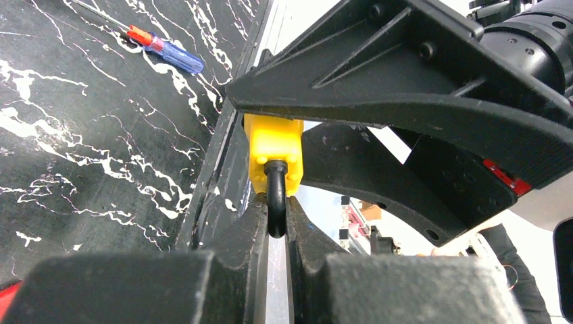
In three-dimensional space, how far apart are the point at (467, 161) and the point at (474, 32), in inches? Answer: roughly 2.3 in
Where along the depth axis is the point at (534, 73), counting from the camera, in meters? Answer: roughly 0.125 m
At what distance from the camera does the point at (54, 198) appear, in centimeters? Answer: roughly 22.7 cm
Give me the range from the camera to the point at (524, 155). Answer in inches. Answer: roughly 3.6 in
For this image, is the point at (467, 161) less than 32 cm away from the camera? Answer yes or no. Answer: yes
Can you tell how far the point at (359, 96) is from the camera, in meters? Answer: roughly 0.108 m
